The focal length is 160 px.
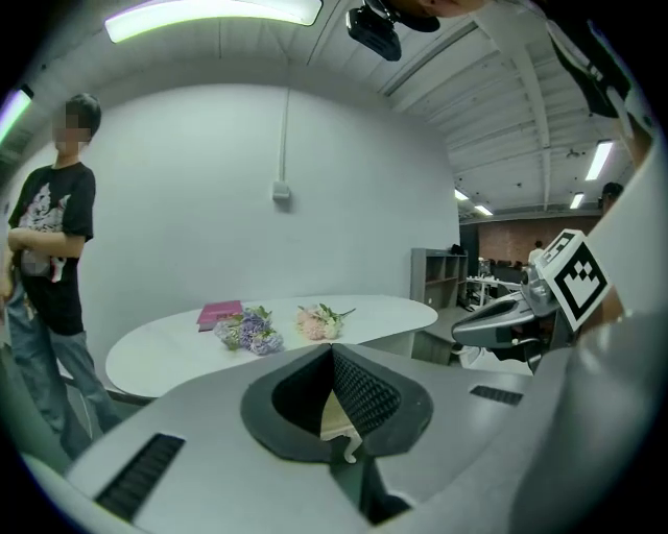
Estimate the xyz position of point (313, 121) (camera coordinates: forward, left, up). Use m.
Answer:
(0.809, 0.128, 0.951)

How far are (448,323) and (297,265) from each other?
1.277 metres

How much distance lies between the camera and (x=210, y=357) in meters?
0.295

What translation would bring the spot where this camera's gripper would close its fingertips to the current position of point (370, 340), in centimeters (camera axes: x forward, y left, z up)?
(29.9, -9.5, -15.4)

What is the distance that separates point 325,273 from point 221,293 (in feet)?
1.849

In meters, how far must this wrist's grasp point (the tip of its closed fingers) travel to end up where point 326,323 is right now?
0.333

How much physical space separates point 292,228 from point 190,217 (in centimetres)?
53.6

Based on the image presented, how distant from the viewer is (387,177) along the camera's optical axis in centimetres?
106.1

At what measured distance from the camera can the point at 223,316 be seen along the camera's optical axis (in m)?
0.479

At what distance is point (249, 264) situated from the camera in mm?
740

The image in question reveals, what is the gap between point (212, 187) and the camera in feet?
2.073

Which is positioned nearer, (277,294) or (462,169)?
(277,294)

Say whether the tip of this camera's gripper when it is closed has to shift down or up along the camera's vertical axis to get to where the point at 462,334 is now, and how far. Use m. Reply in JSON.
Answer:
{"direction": "down", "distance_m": 0.030}

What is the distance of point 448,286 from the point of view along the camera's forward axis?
1403mm

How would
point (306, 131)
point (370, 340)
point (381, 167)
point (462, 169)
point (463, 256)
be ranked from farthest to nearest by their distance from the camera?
point (462, 169) → point (463, 256) → point (381, 167) → point (306, 131) → point (370, 340)

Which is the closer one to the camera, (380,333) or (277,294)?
(380,333)

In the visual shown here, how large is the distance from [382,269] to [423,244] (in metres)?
0.516

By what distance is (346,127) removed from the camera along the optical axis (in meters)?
0.903

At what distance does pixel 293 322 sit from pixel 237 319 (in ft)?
0.657

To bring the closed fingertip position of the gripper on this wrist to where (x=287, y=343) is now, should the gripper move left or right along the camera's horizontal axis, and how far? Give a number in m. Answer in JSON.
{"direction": "left", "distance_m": 0.132}

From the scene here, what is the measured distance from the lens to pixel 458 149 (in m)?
1.739

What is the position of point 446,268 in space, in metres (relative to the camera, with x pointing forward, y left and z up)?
(1.395, -1.145, -0.023)

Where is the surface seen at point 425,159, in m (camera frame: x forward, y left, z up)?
(1.261, -0.922, 1.077)

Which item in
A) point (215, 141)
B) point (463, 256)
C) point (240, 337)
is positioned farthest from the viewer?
point (463, 256)

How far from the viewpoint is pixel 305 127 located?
0.793 m

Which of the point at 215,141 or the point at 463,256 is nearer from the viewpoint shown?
the point at 215,141

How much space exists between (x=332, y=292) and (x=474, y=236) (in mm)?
2066
